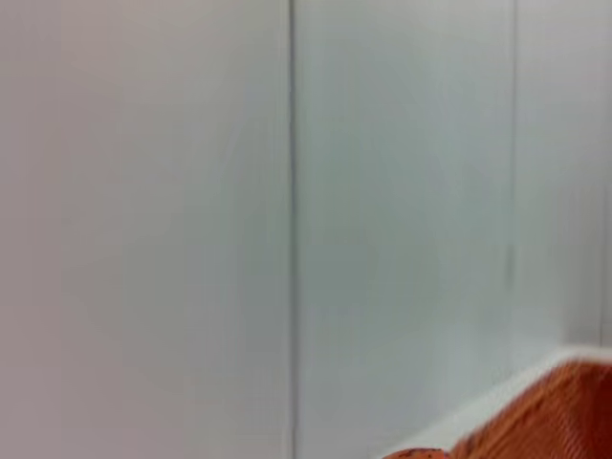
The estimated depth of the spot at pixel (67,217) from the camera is 30.3 centimeters.
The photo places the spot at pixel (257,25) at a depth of 38.7 centimeters.
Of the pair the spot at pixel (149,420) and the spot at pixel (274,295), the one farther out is the spot at pixel (274,295).
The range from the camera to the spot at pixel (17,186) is 28.2 centimeters.
